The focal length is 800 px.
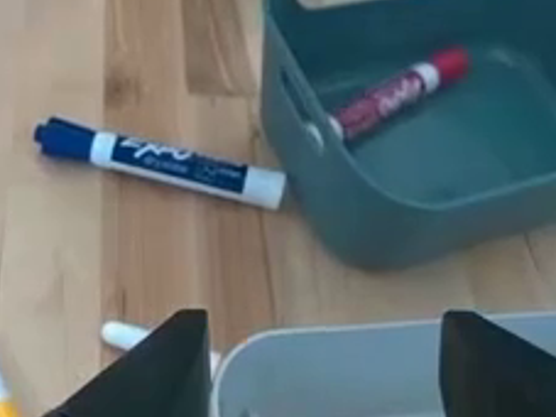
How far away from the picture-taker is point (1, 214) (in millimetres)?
358

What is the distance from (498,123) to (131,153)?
0.682ft

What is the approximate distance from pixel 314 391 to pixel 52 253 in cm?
13.3

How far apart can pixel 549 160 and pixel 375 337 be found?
0.686ft

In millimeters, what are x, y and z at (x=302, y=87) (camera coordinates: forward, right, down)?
(334, 10, -51)

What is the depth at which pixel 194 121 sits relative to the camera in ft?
1.344

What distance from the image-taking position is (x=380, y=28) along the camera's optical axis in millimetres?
429

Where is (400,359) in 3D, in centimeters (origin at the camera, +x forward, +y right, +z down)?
(29.7, 4.5, 5.6)

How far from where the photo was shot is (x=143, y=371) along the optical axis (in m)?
0.084

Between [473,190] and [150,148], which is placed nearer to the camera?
[150,148]

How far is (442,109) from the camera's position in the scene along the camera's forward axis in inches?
17.54

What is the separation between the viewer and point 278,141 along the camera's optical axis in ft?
1.266

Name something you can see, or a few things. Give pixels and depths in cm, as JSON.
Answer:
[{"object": "red marker", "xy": [395, 94], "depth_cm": 42.8}, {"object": "blue marker", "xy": [162, 163], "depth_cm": 36.9}]

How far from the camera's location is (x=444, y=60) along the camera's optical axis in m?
0.456

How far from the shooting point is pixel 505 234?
0.387 meters

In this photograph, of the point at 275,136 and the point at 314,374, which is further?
the point at 275,136
